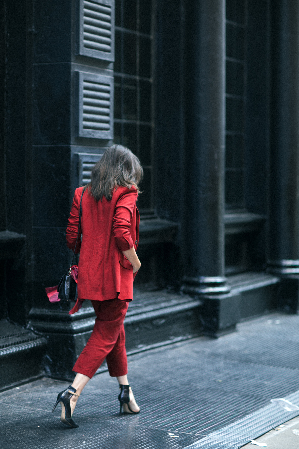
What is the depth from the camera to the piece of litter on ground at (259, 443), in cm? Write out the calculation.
Edges: (250, 441), (266, 446)
True span across the view ≈ 10.8 cm
Apparent span = √((266 − 250)² + (446 − 441)²) = 17 px
Focal length ≈ 610 px
Depth = focal length × true span / apparent span = 610 × 10.8 / 17 = 387.5 cm
